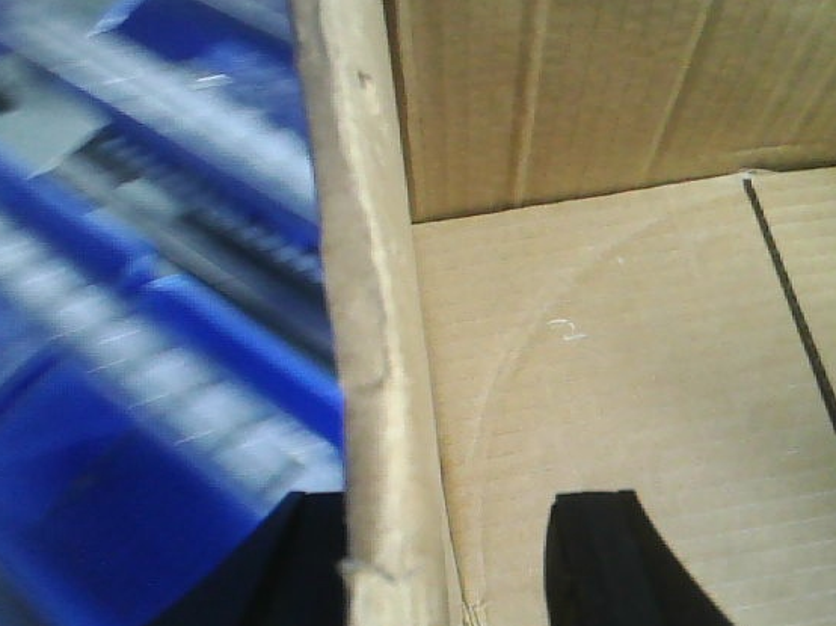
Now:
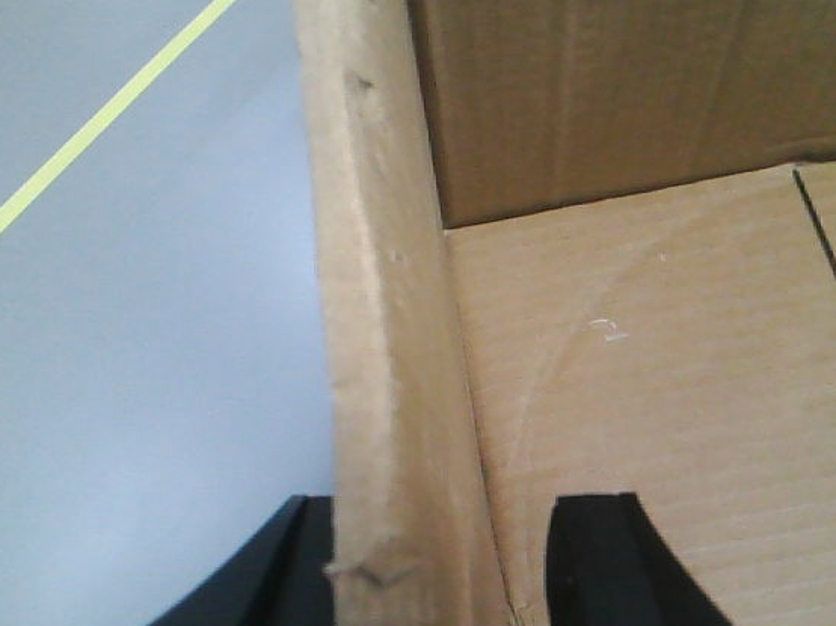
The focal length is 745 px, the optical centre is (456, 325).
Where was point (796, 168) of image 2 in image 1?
[748, 177]
